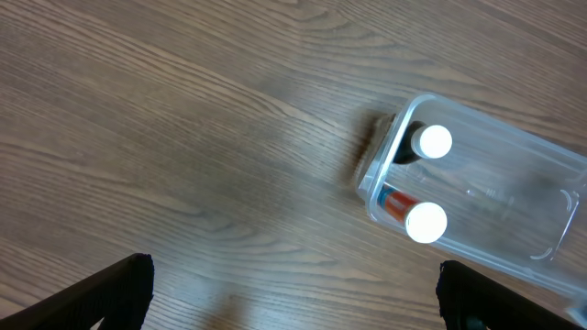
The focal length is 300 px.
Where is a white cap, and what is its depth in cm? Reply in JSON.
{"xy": [426, 221], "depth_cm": 24.0}
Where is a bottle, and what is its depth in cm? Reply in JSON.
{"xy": [426, 140], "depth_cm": 26.1}
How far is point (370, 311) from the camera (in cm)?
39.4
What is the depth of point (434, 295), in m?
0.399
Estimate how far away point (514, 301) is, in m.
0.067
